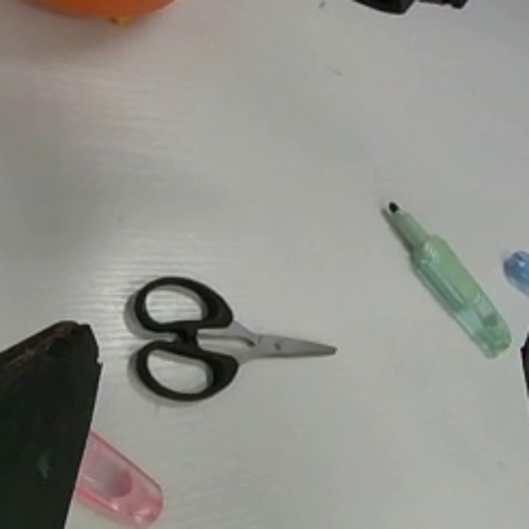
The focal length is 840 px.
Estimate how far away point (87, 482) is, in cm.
33.1
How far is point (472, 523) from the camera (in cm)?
46.5
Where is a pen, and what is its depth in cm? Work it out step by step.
Location: (437, 265)
Edges: (390, 205), (502, 349)
Apparent size = √((502 − 390)² + (349 − 205)²) = 182 px
Actual size ≈ 11.5 cm
Depth = focal length × actual size / apparent size = 840 × 11.5 / 182 = 53.1 cm
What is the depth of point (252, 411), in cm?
40.1
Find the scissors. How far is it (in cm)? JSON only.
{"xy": [218, 325], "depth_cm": 40.2}
